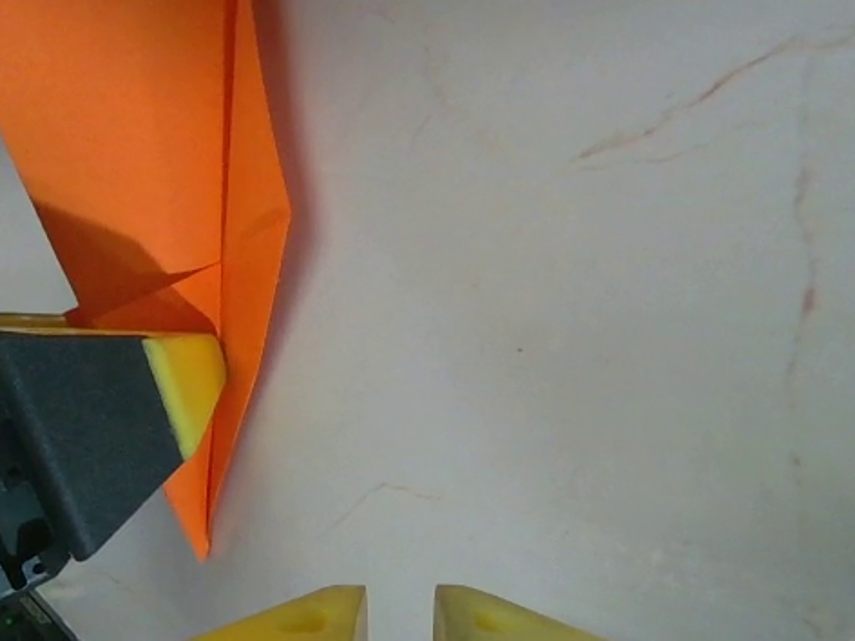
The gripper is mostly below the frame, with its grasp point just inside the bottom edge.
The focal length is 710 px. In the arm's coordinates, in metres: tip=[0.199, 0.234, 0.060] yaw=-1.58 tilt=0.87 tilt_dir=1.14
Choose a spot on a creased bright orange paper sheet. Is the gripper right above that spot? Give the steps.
Creased bright orange paper sheet: pixel (107, 40)
Spot straight below the gripper: (608, 525)
Error right in the picture ≈ -0.116 m
Error up in the picture ≈ 0.099 m
Picture right, in the arm's axes = (cos(yaw), sin(yaw)) = (cos(-1.58), sin(-1.58)) = (-0.009, -1.000)
Picture up, in the arm's axes = (-sin(yaw), cos(yaw)) = (1.000, -0.009)
Move = error right · picture right + error up · picture up = -0.116 · (-0.009, -1.000) + 0.099 · (1.000, -0.009) = (0.100, 0.115) m
Target = tip + move = (0.199, 0.234) + (0.100, 0.115) = (0.299, 0.349) m
Distance to move = √(0.100² + 0.115²) = 0.152 m
Lined up (within 0.02 m)? 0.152 ≥ 0.02, so no
